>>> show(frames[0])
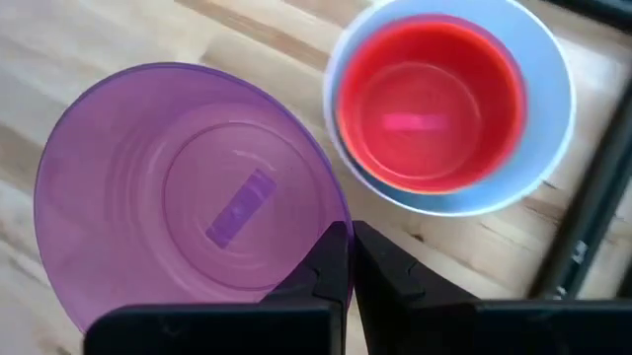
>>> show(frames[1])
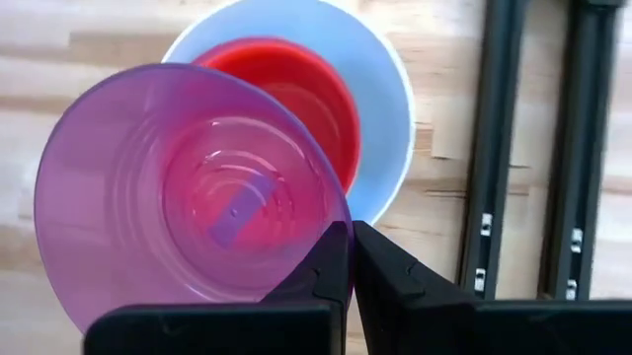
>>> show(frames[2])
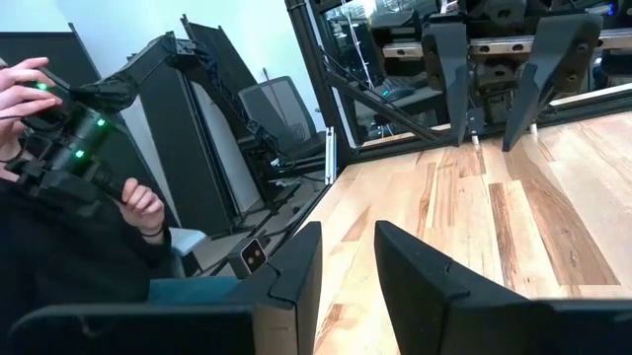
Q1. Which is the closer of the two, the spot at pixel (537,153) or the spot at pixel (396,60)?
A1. the spot at pixel (396,60)

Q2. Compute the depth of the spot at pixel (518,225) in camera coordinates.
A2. ~39.3 cm

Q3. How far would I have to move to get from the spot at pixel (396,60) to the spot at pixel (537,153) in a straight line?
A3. ~41.6 cm

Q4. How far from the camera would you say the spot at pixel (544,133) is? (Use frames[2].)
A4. ~60.7 cm

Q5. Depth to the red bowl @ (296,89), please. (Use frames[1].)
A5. ~20.2 cm

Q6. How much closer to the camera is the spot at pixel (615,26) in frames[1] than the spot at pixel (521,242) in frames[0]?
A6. 4.6 cm

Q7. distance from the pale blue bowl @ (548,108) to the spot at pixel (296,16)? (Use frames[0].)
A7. ~21.9 cm

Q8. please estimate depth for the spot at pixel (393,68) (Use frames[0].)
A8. ~25.2 cm

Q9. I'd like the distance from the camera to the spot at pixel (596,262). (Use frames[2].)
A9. ~30.6 cm

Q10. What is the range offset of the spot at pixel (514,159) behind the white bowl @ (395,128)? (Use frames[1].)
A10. ~4.4 cm

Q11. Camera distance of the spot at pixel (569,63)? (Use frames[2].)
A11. ~19.4 cm

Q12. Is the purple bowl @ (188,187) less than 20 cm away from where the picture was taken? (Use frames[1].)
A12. yes

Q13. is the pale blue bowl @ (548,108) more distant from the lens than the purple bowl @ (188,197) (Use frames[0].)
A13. yes

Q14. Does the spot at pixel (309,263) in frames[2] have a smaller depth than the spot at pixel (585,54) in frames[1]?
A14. yes

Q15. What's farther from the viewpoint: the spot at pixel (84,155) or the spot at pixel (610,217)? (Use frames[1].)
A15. the spot at pixel (610,217)

